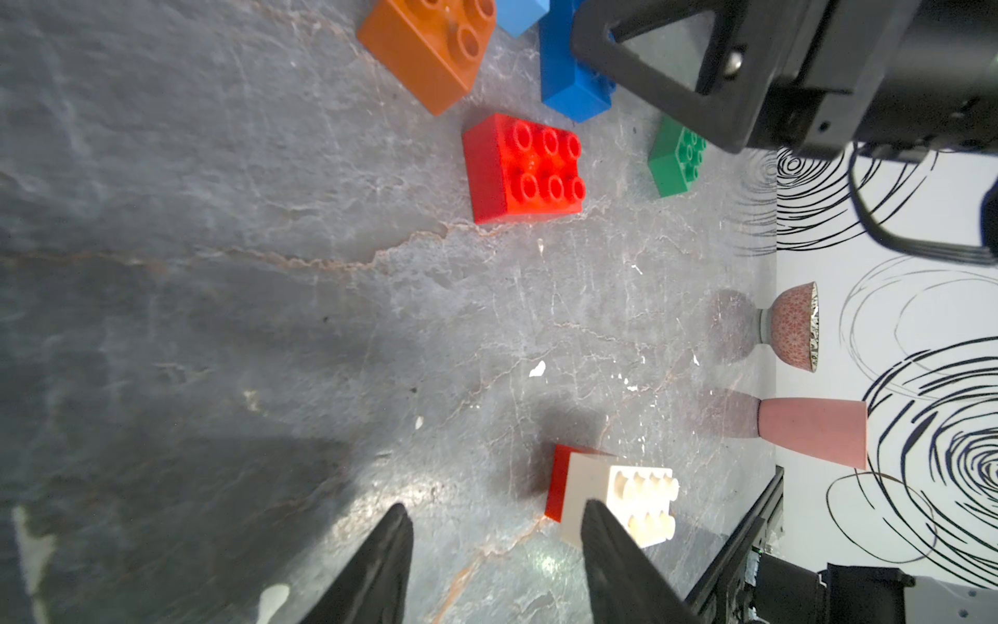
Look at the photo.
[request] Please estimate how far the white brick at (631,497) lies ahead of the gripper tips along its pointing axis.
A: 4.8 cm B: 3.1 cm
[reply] B: 3.1 cm
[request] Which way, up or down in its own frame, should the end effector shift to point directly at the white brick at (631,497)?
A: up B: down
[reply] B: down
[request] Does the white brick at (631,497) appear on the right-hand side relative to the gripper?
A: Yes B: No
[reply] A: Yes
